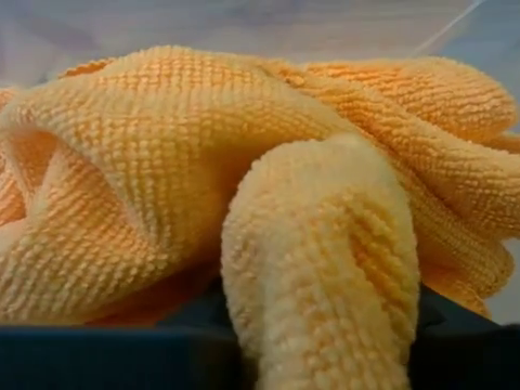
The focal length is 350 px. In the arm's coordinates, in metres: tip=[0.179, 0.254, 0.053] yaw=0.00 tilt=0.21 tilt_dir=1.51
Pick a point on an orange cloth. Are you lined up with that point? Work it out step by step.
Orange cloth: at (252, 206)
Going straight down, the gripper lands at: (310, 259)
Error right in the picture: about -0.014 m
Error up in the picture: about 0.025 m
Picture right, in the arm's axes = (cos(yaw), sin(yaw)) = (cos(0.00), sin(0.00)) = (1.000, 0.000)
Picture up, in the arm's axes = (-sin(yaw), cos(yaw)) = (0.000, 1.000)
Move = error right * picture right + error up * picture up = -0.014 * (1.000, 0.000) + 0.025 * (0.000, 1.000) = (-0.014, 0.025) m
Goal = tip + move = (0.179, 0.254) + (-0.014, 0.025) = (0.165, 0.279) m
Length of the move = sqrt((-0.014)^2 + 0.025^2) = 0.029 m
Lined up (within 0.02 m)? 0.029 >= 0.02, so no
